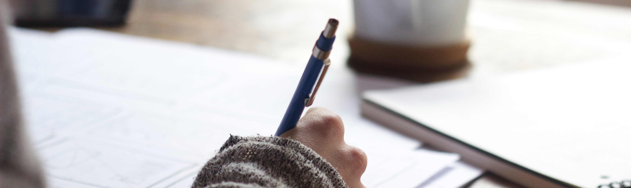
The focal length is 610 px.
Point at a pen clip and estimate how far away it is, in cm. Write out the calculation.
Position in the image: (317, 85)
Edge pixels: (307, 106), (329, 59)
Size in the image = √((329 − 307)² + (106 − 59)²) = 52 px
Actual size ≈ 3.6 cm
Depth = focal length × actual size ÷ size in the image = 610 × 3.6 ÷ 52 = 42.2 cm
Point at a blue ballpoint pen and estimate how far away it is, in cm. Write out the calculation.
Position in the image: (310, 78)
Edge pixels: (279, 135), (336, 19)
Size in the image = √((336 − 279)² + (135 − 19)²) = 129 px
Actual size ≈ 8.6 cm
Depth = focal length × actual size ÷ size in the image = 610 × 8.6 ÷ 129 = 40.7 cm
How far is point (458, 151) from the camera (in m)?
0.53
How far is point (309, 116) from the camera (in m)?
0.45
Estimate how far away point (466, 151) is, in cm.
51.9
